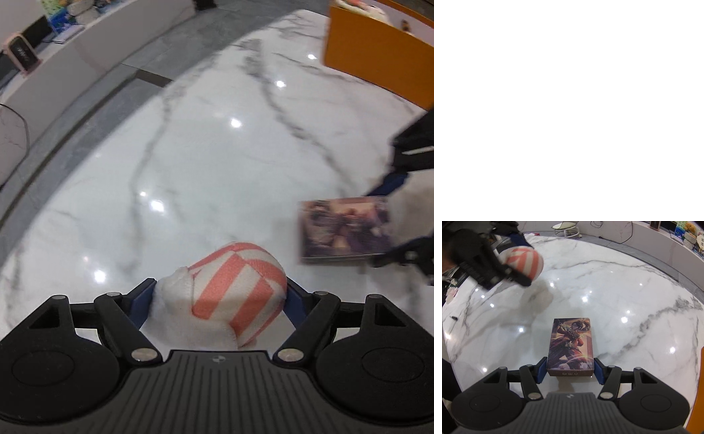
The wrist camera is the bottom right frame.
narrower than 3 cm, the illustrated box at (x=571, y=345)? Answer: no
Would you say the illustrated box at (x=571, y=345) or the white stool at (x=566, y=229) is farther from the camera? Answer: white stool
